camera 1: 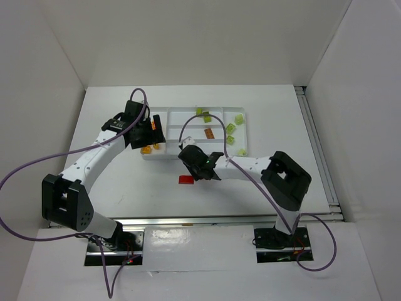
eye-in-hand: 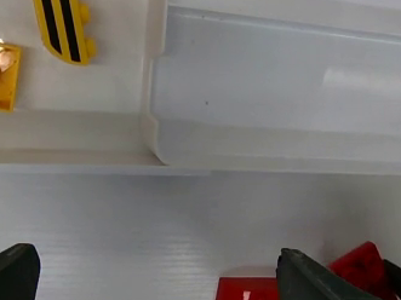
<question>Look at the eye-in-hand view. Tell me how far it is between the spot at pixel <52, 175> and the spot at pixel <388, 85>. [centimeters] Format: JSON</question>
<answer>{"value_cm": 22.2}</answer>
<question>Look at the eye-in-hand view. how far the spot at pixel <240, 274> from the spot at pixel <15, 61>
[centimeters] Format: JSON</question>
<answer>{"value_cm": 19.6}</answer>
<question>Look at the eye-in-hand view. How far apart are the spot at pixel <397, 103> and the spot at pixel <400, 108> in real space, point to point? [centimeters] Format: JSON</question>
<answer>{"value_cm": 0.4}</answer>
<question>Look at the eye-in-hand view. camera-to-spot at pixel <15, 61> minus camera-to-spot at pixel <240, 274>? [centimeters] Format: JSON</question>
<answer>{"value_cm": -8.8}</answer>
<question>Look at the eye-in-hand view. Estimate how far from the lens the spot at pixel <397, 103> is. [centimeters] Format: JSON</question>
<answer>{"value_cm": 33.0}</answer>
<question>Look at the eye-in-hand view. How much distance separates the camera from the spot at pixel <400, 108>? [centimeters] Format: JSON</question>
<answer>{"value_cm": 33.2}</answer>
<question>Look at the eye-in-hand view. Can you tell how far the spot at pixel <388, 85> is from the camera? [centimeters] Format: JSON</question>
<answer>{"value_cm": 32.5}</answer>
